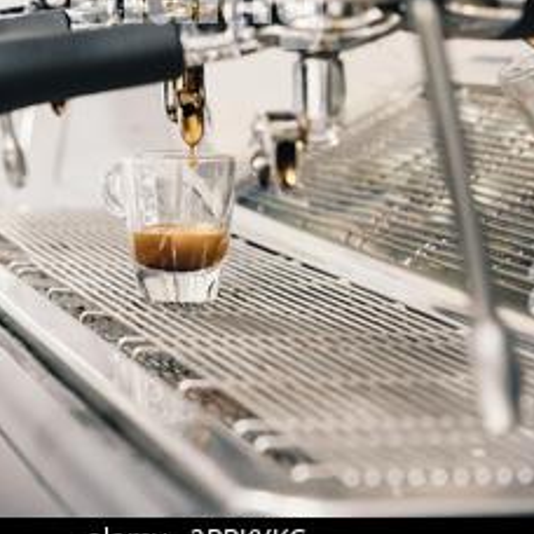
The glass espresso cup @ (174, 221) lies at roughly 38 inches from the camera.
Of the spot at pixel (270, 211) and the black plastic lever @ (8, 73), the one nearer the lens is the black plastic lever @ (8, 73).
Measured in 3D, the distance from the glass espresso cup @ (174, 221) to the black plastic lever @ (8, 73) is 9 inches.
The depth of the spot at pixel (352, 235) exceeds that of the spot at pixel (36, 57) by 11 inches.
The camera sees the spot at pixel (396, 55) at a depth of 45 inches.
